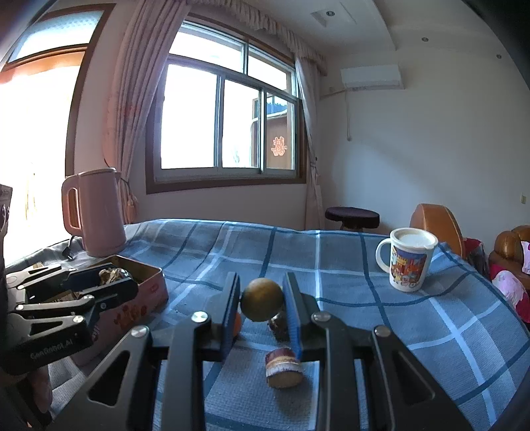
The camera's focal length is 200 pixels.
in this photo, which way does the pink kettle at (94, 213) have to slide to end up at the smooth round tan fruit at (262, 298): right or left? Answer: Right
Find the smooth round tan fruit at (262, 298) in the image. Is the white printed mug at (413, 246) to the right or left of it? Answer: Right
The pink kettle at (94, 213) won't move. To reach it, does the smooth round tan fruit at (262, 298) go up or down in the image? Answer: Up
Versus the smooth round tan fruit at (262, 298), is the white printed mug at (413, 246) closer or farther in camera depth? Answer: Farther
